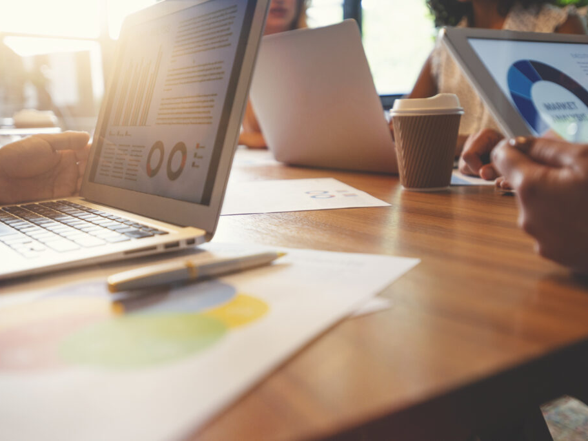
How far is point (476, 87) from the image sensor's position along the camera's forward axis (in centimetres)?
62

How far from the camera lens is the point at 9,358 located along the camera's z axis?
0.83 feet

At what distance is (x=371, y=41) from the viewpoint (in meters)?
2.90

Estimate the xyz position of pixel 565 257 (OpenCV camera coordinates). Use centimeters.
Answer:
(20, 3, 35)

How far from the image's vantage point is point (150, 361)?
24cm

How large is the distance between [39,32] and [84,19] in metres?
0.32

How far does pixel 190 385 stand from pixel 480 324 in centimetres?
17

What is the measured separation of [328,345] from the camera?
26 cm

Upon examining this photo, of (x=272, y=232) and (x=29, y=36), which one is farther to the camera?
(x=29, y=36)

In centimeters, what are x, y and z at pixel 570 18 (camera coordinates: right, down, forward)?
(93, -68, 158)

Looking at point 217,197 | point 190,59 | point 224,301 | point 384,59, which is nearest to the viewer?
point 224,301

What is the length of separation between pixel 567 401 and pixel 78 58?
3.72m

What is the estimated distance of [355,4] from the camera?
3012 millimetres

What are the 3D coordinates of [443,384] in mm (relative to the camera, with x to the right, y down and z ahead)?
(69, 75, 216)

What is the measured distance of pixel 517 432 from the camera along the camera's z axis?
0.65m

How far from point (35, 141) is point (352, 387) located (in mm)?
754

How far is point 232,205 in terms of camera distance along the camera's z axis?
714mm

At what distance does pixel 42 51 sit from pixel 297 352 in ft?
12.3

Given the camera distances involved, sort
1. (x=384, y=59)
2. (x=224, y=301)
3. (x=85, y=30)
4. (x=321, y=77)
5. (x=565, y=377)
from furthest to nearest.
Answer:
(x=85, y=30), (x=384, y=59), (x=321, y=77), (x=224, y=301), (x=565, y=377)

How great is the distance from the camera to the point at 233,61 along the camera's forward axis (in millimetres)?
487

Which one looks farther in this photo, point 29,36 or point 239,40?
point 29,36

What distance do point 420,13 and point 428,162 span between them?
2.30 meters

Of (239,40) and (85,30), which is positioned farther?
(85,30)
